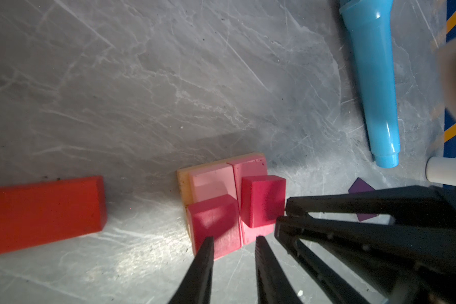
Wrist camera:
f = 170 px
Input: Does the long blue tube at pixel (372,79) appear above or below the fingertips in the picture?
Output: above
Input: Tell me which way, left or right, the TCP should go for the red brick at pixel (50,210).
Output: left
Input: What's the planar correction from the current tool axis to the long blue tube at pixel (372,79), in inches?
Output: right by 6.6 and up by 2.6
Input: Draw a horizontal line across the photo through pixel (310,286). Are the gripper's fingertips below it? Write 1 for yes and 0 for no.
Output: 0
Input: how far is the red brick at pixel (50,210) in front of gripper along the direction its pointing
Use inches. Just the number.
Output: 0.3
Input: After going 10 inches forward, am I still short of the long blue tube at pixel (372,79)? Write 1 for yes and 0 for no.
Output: 0
